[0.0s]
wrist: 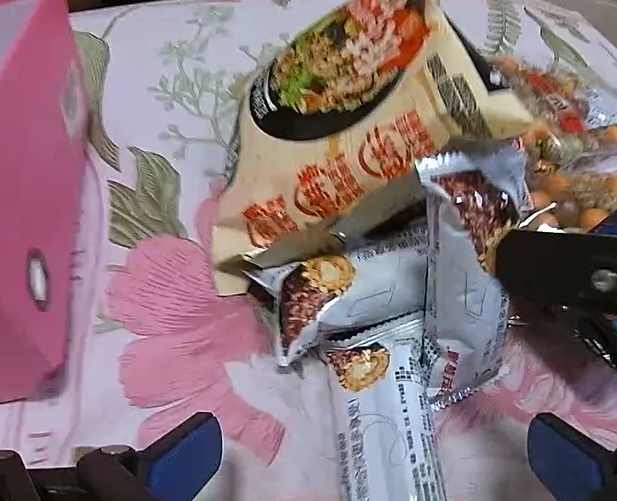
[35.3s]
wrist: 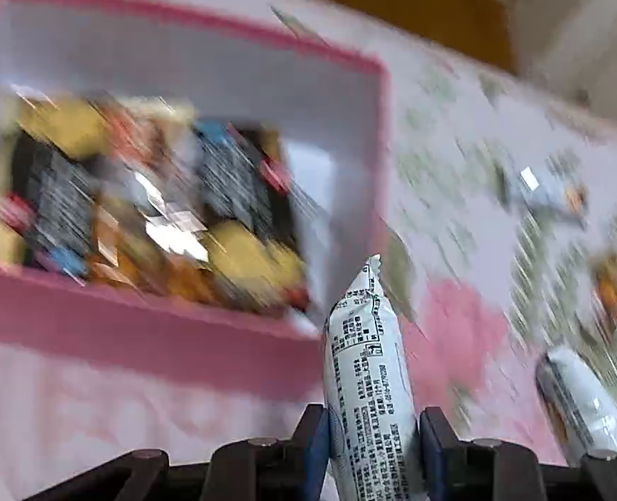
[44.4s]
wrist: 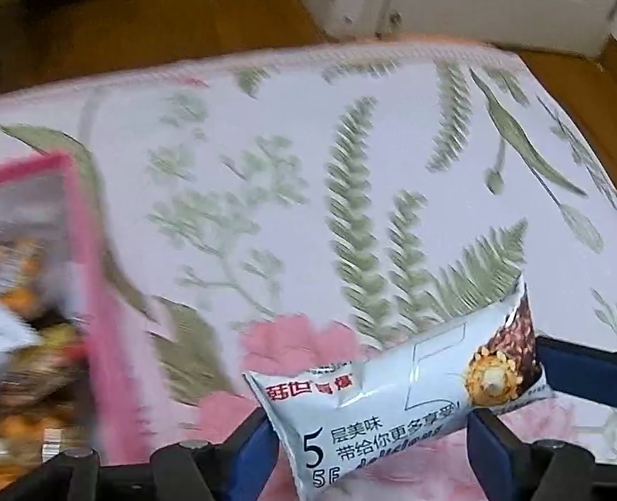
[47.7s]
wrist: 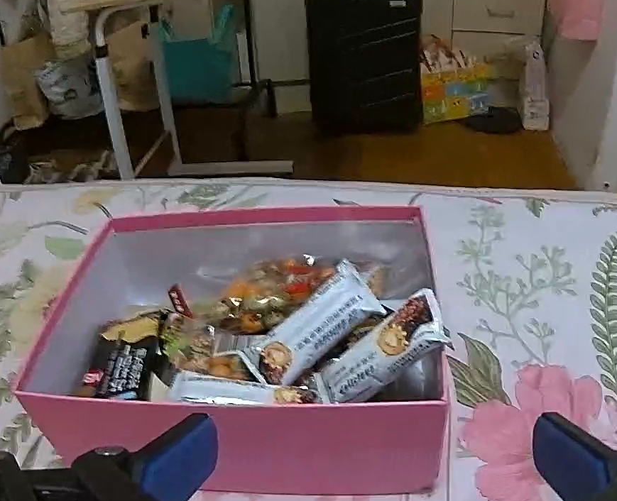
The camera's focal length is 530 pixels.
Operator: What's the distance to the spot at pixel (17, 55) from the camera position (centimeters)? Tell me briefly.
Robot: It's roughly 161.4 cm from the lens.
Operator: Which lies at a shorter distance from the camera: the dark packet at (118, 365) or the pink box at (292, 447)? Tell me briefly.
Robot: Going with the pink box.
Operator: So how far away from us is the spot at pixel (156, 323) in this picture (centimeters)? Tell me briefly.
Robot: Somewhere near 42.4 cm.
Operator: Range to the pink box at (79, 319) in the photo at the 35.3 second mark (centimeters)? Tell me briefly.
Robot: Roughly 23.9 cm.
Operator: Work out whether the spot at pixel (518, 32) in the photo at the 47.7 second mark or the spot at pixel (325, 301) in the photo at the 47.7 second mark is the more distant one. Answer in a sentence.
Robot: The spot at pixel (518, 32) in the photo at the 47.7 second mark is more distant.
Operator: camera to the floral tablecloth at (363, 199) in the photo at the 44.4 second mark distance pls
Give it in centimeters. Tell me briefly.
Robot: It's about 42.0 cm away.
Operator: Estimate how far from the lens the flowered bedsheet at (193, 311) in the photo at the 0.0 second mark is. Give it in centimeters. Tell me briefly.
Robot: I'd estimate 22.5 cm.
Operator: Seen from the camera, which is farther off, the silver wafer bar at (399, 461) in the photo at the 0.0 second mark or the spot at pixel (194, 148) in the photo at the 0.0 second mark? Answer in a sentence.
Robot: The spot at pixel (194, 148) in the photo at the 0.0 second mark, it's more distant.
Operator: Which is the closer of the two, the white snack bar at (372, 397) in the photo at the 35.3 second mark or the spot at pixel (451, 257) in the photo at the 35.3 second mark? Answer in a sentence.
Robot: The closer one is the white snack bar at (372, 397) in the photo at the 35.3 second mark.
